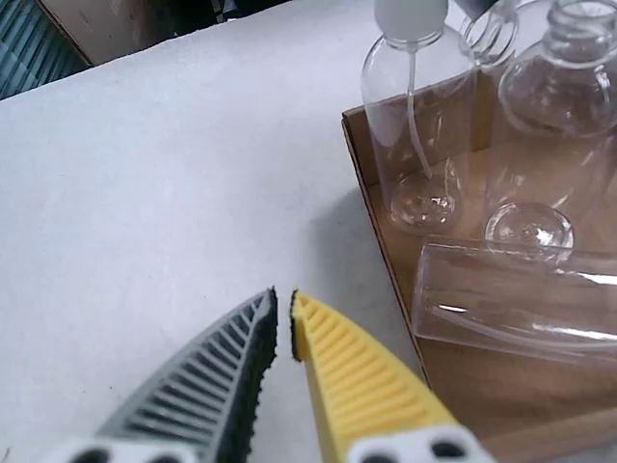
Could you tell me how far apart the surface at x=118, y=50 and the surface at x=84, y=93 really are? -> about 0.929 metres
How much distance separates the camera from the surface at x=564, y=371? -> about 0.176 metres
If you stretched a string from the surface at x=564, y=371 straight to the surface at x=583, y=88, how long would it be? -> about 0.109 metres
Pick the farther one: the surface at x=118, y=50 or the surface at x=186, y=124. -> the surface at x=118, y=50
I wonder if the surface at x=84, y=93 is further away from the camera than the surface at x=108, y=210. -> yes
